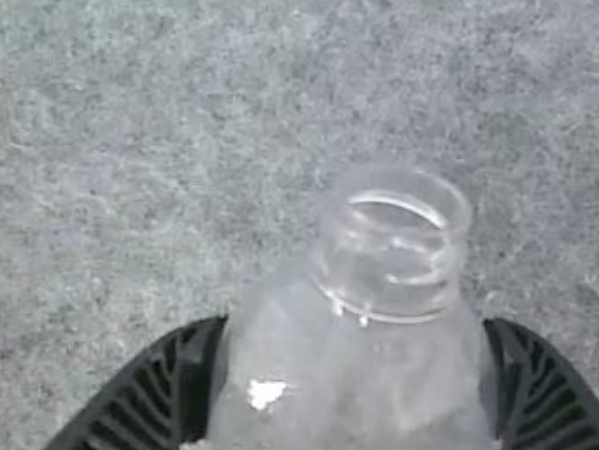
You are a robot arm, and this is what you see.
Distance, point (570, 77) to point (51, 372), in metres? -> approx 0.165 m
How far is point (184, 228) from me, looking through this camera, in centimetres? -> 22.4 cm.
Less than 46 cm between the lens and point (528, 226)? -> yes
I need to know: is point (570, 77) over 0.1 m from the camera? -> yes
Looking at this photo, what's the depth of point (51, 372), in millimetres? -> Point (51, 372) sits about 219 mm away.
